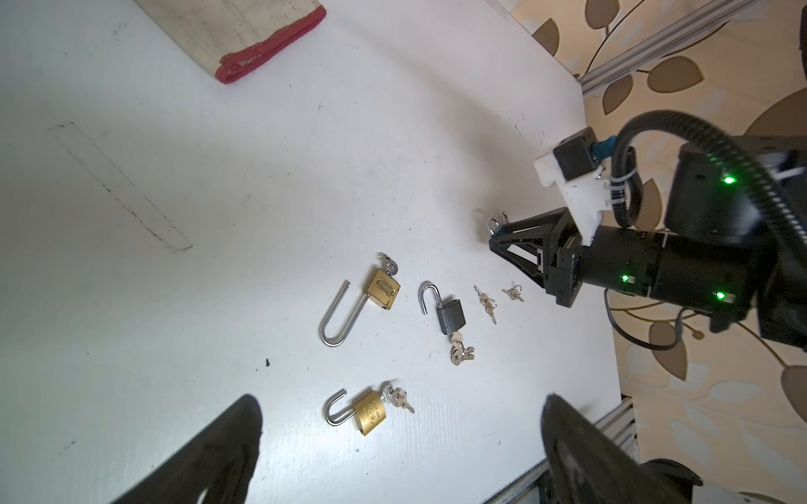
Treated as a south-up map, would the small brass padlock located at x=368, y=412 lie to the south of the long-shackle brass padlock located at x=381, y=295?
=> no
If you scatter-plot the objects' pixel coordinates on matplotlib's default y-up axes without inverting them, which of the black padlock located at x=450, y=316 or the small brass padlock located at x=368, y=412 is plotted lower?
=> the black padlock
